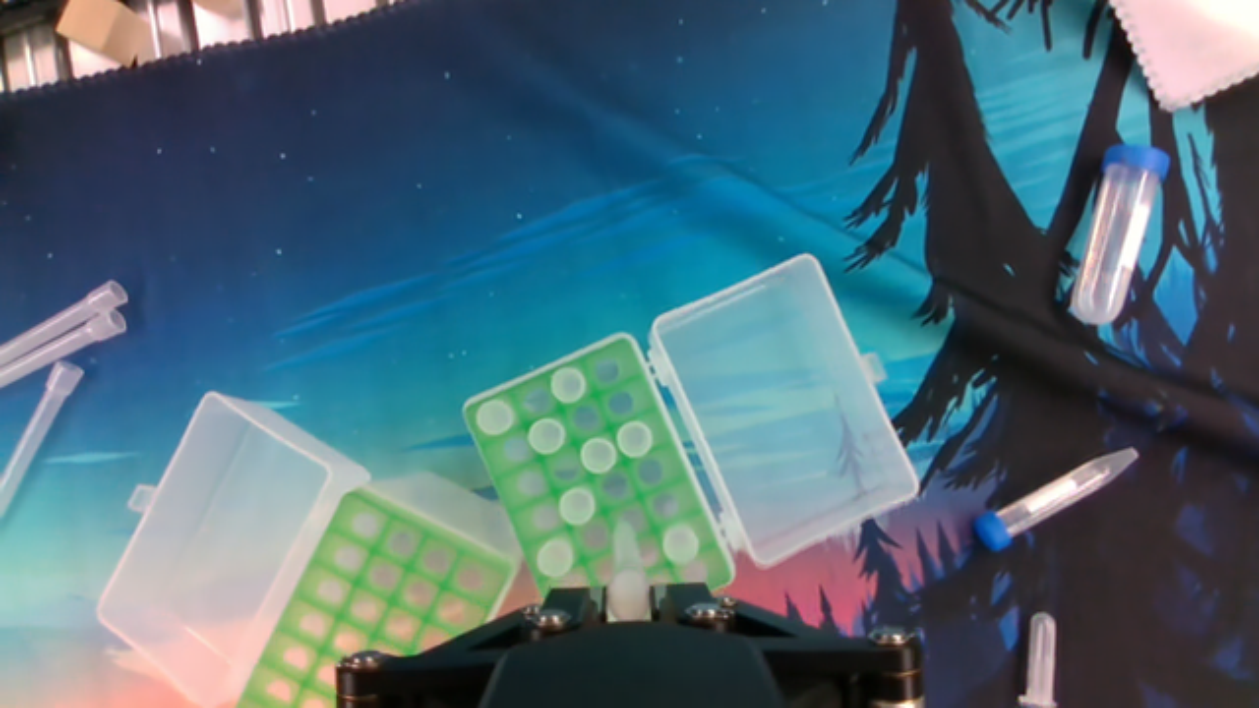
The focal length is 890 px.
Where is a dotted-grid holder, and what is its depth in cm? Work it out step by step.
Location: (575, 435)
Endpoints: (514, 528), (683, 454)
Apparent size = √((683 − 514)² + (528 − 454)²) = 184 px
Physical size ≈ 8.5 cm
Depth = focal length × physical size ÷ apparent size = 890 × 8.5 ÷ 184 = 41.1 cm
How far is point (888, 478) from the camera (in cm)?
53.7
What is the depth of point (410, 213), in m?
0.54
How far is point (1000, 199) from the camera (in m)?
0.54
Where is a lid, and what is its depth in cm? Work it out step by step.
Location: (754, 356)
Endpoints: (726, 292), (836, 534)
Apparent size = √((836 − 726)² + (534 − 292)²) = 266 px
Physical size ≈ 16.0 cm
Depth = focal length × physical size ÷ apparent size = 890 × 16.0 ÷ 266 = 53.5 cm
